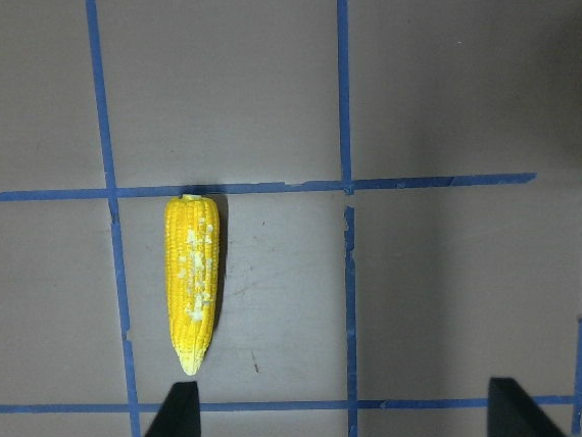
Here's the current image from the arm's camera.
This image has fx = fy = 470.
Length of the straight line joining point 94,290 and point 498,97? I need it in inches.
17.9 in
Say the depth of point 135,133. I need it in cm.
47.7 cm
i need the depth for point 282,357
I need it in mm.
507 mm
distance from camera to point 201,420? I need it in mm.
525 mm
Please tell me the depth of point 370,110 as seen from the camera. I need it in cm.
45.9 cm
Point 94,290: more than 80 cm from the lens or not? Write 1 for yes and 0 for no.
0
